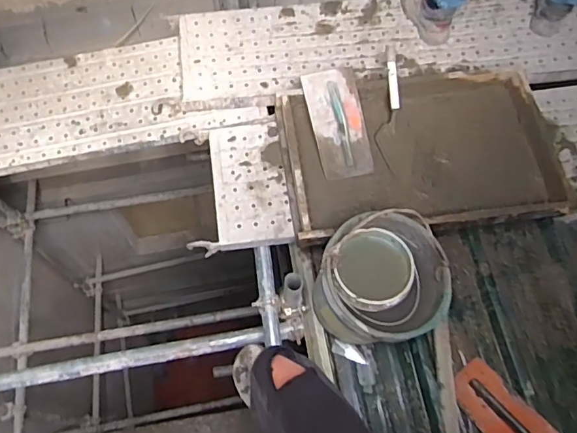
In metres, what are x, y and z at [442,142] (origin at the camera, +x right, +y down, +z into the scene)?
(0.474, -0.233, 1.588)

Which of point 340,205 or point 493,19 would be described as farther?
point 493,19

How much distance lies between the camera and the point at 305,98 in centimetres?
155.1

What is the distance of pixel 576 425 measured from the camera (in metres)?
1.470

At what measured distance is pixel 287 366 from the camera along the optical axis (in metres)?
0.884

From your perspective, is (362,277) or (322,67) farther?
(322,67)

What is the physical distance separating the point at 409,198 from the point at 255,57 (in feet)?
2.299

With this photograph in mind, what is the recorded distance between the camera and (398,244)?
135.6 cm

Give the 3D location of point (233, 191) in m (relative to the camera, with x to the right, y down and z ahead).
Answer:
(-0.173, -0.081, 1.541)

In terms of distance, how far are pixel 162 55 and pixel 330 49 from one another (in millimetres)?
602

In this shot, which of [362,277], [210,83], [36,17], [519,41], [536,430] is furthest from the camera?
[36,17]

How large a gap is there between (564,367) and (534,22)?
117.0cm

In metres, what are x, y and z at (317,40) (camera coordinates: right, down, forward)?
(0.102, -0.625, 1.751)

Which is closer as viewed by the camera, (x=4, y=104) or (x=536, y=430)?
(x=536, y=430)

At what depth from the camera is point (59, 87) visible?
1.700 metres

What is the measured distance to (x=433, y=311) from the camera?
52.30 inches

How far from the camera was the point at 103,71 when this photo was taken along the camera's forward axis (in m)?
1.720

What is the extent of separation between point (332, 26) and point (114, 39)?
1.151 m

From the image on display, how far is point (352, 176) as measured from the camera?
5.044ft

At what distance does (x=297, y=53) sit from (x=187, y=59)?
0.386m

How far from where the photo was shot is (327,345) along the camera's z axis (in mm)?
1506

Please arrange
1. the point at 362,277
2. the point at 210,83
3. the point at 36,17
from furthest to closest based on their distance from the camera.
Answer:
1. the point at 36,17
2. the point at 210,83
3. the point at 362,277

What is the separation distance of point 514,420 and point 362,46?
48.65 inches
